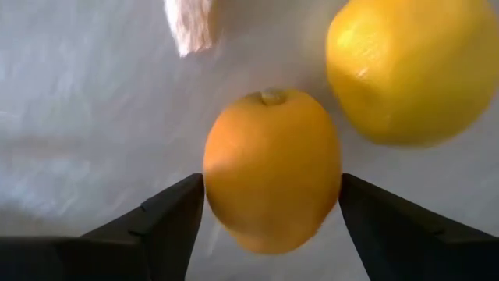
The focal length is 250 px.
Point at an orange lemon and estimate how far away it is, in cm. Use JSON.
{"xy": [271, 168], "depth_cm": 8.4}
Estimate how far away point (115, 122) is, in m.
0.125
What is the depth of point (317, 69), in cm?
11.5
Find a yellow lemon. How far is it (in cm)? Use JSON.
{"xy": [405, 70], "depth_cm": 7.3}
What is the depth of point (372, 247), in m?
0.082
